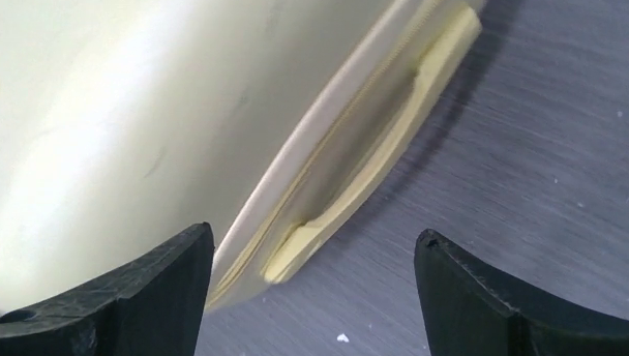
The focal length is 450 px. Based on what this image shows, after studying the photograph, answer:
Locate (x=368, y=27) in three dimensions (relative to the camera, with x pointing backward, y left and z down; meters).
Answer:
(-0.217, -0.026, -0.073)

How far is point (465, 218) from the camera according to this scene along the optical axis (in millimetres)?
328

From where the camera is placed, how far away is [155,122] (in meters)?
0.179

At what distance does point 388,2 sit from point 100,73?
13.3 centimetres

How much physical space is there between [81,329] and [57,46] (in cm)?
16.6

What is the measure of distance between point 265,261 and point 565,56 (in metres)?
0.248

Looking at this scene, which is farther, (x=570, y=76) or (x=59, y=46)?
(x=570, y=76)

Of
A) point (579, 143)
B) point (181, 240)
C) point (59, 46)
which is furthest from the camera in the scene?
point (579, 143)

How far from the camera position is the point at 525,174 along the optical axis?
311mm

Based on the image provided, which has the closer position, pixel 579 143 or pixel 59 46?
pixel 59 46

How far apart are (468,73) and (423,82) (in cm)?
8.3

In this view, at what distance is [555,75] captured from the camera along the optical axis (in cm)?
30.9

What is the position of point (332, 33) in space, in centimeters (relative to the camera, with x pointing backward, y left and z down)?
(-20.1, -0.8, -6.5)

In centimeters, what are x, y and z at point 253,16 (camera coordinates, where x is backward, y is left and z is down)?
(-17.6, 2.4, -6.3)

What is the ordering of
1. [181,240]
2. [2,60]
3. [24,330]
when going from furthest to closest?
[2,60] → [181,240] → [24,330]

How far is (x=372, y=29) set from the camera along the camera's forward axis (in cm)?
21.9

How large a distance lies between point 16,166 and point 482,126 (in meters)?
0.290

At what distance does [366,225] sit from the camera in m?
0.365

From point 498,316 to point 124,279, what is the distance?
7.7 centimetres

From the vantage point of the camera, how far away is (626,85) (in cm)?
28.7

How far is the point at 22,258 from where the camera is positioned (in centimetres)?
19.5

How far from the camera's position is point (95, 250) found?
0.189 meters

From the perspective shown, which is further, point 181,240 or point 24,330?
point 181,240
